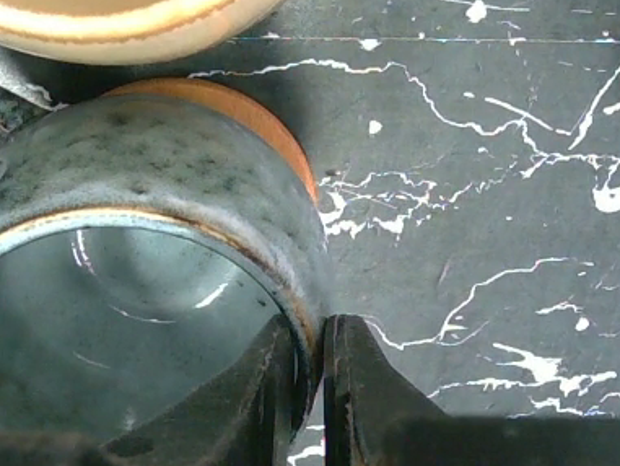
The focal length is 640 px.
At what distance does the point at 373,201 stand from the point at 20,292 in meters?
0.12

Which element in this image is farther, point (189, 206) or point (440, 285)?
point (440, 285)

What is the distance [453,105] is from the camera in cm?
21.4

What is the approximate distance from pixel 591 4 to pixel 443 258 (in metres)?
0.10

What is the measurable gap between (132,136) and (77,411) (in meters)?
0.08

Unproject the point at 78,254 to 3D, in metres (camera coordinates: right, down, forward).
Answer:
(-0.069, 0.007, 0.195)

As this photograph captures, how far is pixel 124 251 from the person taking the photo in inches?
8.06

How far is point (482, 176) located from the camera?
0.23 metres

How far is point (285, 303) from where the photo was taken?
0.13 meters

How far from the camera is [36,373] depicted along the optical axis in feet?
0.54

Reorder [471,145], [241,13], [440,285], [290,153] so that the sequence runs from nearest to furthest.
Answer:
[241,13], [290,153], [471,145], [440,285]

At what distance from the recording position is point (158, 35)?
0.339 ft

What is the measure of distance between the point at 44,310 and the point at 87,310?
0.02 metres

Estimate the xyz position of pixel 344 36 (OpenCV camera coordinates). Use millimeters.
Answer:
(11, -61, 201)

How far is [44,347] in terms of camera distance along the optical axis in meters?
0.17

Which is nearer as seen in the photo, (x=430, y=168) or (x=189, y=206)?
(x=189, y=206)

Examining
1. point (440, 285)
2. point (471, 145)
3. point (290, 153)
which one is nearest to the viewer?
point (290, 153)

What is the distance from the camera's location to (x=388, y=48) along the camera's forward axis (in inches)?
8.03

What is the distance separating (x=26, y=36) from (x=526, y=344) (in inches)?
8.69

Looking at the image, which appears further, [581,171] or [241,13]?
[581,171]

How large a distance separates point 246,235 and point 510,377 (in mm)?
182

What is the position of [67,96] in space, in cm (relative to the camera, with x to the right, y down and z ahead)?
(-7.3, -4.1, 19.7)

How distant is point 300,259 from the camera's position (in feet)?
0.44
